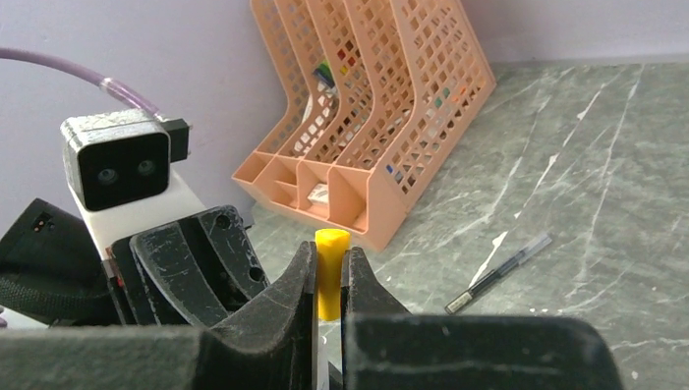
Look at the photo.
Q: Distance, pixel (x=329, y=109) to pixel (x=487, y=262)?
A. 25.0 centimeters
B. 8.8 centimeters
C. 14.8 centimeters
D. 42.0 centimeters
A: D. 42.0 centimeters
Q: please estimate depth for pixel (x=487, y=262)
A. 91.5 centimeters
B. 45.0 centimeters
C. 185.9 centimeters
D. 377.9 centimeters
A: B. 45.0 centimeters
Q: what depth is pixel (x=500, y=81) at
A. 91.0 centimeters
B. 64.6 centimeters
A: B. 64.6 centimeters
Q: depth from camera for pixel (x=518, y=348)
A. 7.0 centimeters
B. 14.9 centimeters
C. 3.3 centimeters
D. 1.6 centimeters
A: C. 3.3 centimeters
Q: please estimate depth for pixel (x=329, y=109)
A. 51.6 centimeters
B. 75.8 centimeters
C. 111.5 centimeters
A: B. 75.8 centimeters
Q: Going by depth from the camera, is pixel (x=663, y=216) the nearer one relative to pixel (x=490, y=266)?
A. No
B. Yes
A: B. Yes
